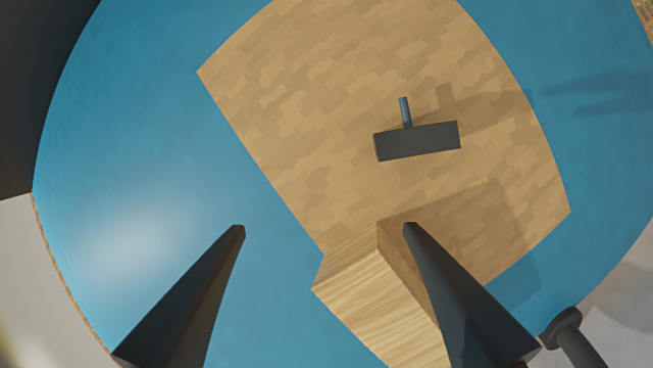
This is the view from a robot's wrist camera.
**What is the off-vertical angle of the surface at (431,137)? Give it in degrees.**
90

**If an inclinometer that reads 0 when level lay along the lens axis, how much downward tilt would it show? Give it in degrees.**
76

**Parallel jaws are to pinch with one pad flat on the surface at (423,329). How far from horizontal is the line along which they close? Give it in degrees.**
90

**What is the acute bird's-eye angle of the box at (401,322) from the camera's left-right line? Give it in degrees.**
52

